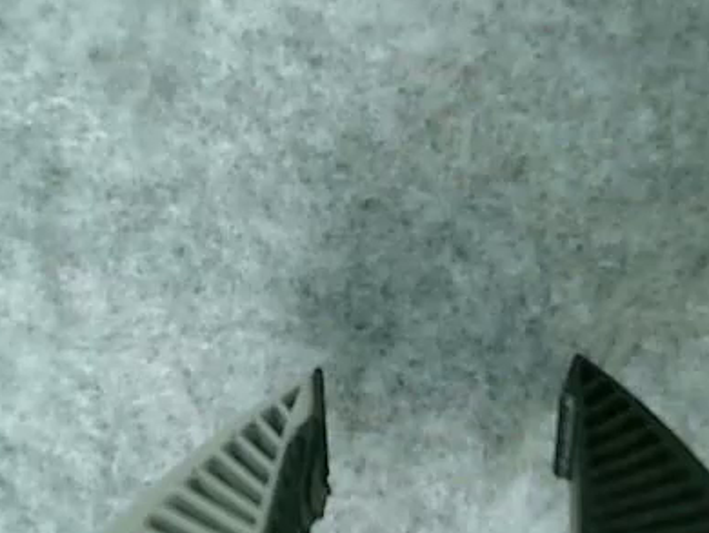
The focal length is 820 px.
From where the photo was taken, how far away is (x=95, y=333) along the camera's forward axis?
12.3 cm

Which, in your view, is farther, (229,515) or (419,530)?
(419,530)

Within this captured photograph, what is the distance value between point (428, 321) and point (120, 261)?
0.04 metres

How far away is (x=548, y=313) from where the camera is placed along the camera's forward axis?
120 millimetres

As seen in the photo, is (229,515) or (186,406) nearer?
(229,515)

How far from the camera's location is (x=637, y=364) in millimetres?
121

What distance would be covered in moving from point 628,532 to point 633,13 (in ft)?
0.22

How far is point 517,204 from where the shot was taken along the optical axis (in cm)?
11.6

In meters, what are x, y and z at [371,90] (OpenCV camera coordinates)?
(0.002, -0.024, 0.113)

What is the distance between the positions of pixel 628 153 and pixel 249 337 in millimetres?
61

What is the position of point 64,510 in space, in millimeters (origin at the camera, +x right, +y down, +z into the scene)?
(-44, 38, 130)

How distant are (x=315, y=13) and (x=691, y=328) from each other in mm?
71

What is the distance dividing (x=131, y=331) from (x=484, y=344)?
0.170 ft

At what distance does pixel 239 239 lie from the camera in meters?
0.12

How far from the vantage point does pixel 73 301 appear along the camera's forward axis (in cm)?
12.2

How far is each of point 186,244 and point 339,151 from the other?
0.03m

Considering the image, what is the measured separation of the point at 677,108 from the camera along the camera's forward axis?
112 millimetres

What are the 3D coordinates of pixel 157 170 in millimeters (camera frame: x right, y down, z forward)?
(-27, -13, 117)

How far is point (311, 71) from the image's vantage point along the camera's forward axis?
113 mm

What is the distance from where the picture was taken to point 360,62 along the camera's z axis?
0.11 m

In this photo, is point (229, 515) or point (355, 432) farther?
point (355, 432)
